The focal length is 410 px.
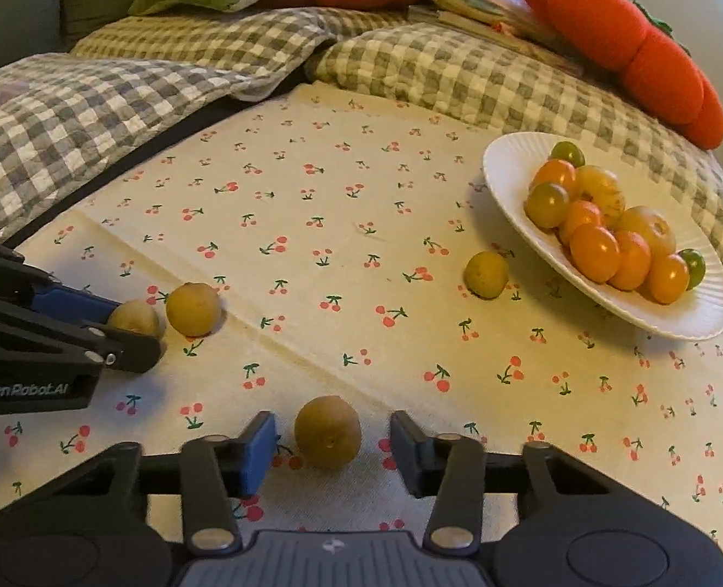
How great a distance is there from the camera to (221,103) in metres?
0.35

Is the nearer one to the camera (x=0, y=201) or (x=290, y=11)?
(x=0, y=201)

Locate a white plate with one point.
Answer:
(706,327)

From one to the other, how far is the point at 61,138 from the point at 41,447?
0.24 meters

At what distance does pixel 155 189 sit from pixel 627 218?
1.138 ft

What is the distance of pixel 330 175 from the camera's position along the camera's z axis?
0.30 meters

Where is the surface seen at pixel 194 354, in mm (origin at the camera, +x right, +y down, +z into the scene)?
(-82, 29, 186)

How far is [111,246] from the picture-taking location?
0.23 metres

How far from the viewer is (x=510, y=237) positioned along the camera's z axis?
27.0 centimetres

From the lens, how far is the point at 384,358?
19.5 centimetres

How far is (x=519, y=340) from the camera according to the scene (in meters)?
0.21

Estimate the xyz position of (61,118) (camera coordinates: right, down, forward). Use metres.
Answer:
(-0.245, -0.155, 0.247)

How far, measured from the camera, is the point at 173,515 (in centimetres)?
13.1

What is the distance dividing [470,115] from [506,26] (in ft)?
0.83

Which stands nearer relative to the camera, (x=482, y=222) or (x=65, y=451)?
(x=65, y=451)

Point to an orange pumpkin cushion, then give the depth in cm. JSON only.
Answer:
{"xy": [624, 49], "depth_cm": 33.2}

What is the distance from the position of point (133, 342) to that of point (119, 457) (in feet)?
0.33

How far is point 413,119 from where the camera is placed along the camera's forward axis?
1.224 ft

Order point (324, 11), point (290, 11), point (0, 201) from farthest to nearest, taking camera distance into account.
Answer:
point (324, 11) → point (290, 11) → point (0, 201)
